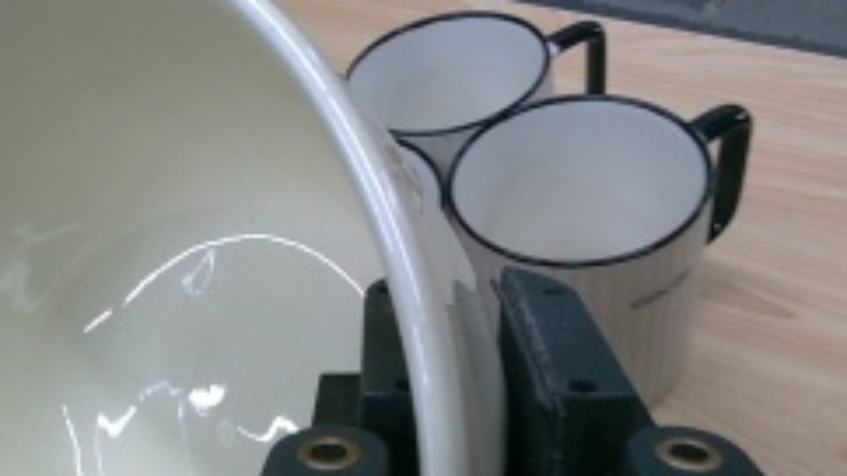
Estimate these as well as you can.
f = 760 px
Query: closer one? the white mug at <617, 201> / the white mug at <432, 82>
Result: The white mug at <617, 201> is closest.
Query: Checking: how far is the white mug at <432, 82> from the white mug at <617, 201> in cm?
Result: Looks like 11.1 centimeters.
